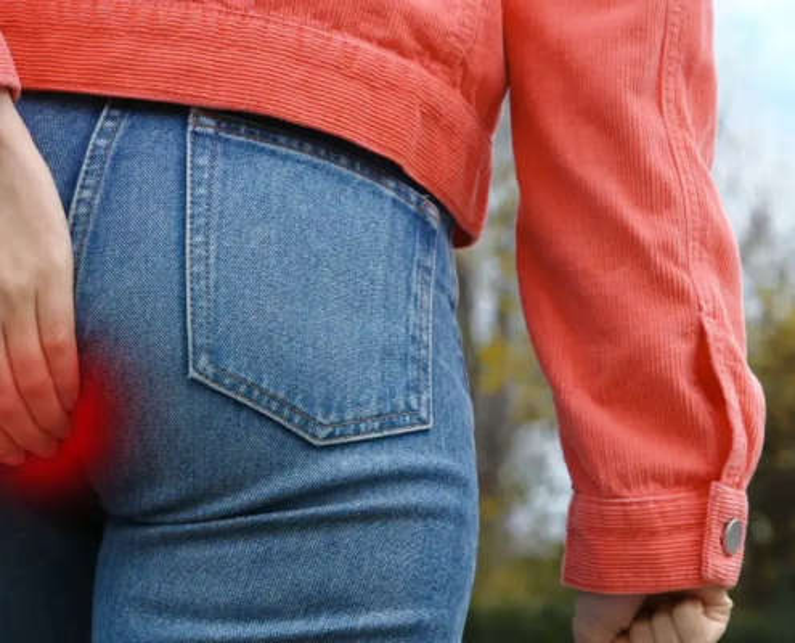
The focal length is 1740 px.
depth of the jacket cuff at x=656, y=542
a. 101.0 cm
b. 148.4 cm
a
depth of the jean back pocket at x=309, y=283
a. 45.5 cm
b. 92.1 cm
b
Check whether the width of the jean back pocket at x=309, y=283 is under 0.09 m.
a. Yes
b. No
b
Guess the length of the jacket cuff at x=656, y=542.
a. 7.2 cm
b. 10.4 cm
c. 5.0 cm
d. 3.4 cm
b
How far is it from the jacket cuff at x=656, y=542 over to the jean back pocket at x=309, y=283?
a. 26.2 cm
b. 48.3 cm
a
